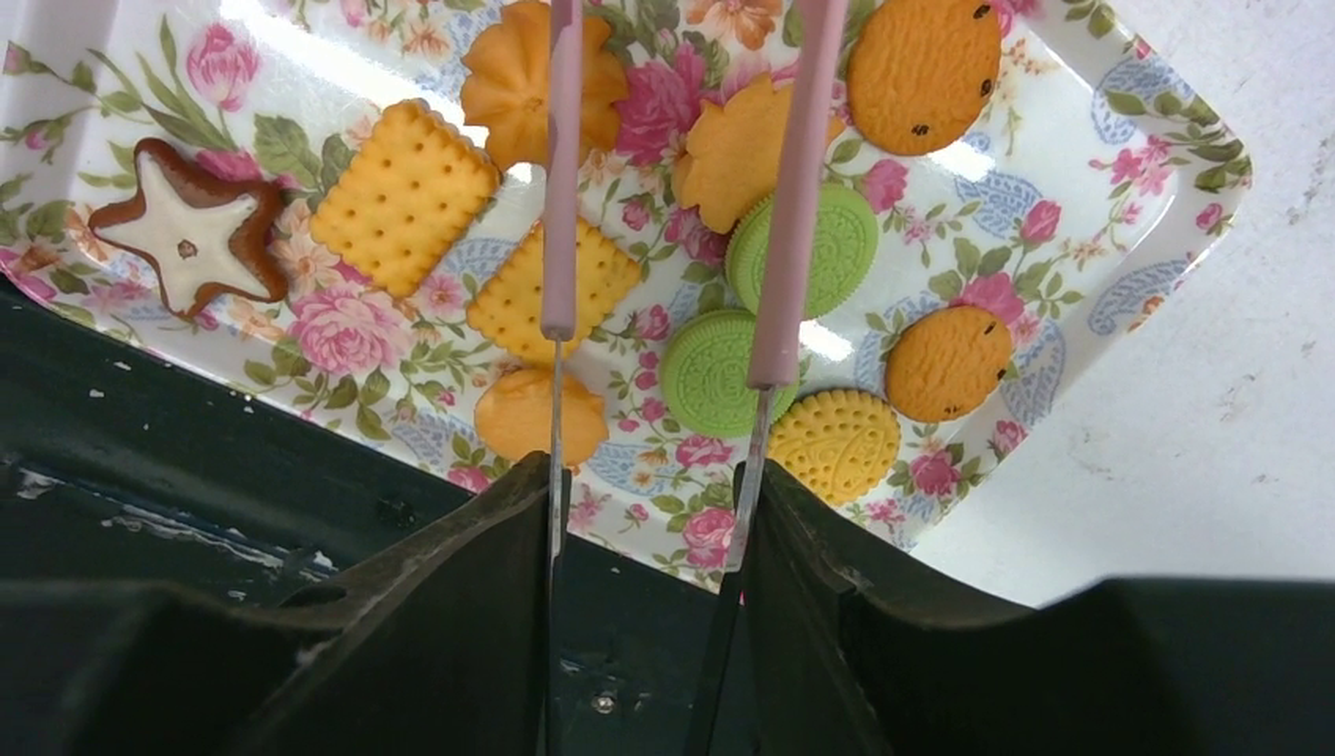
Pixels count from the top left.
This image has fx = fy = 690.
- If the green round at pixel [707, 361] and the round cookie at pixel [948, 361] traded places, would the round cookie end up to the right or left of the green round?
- left
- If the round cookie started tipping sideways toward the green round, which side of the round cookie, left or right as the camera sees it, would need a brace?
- left
